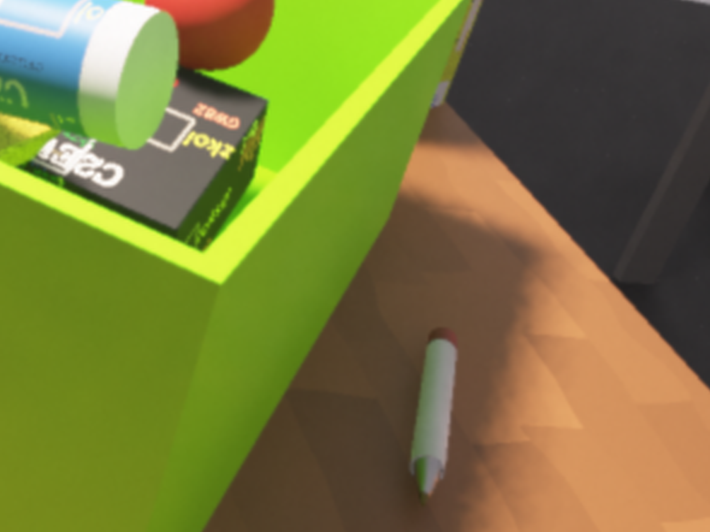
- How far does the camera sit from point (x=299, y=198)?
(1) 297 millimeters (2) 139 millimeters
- (1)
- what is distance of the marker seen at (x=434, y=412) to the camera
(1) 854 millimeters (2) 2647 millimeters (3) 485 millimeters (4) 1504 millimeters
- (3)
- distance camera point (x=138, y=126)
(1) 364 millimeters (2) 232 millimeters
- (1)
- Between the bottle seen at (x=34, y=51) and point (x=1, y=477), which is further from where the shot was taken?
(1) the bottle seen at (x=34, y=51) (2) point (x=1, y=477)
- (1)
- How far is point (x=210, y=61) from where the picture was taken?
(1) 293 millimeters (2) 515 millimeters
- (2)
